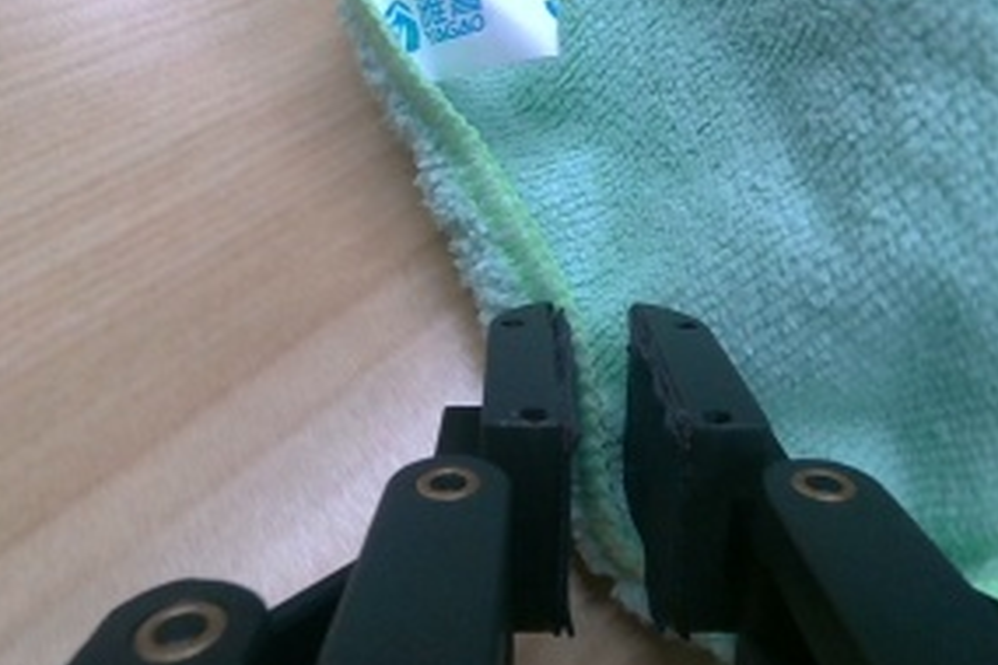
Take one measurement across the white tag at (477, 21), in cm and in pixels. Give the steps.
Physical size ≈ 3.0 cm
Opposite edges: (383, 21), (555, 21)
Size in the image = 555 − 383 = 172 px
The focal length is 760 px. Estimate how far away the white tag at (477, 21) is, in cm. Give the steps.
Depth = focal length × physical size / size in the image = 760 × 3.0 / 172 = 13.3 cm
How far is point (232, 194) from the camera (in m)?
0.125
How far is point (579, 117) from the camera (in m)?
0.121
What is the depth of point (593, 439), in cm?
9.5
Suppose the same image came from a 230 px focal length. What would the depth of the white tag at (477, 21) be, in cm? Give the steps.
Depth = focal length × physical size / size in the image = 230 × 3.0 / 172 = 4.0 cm
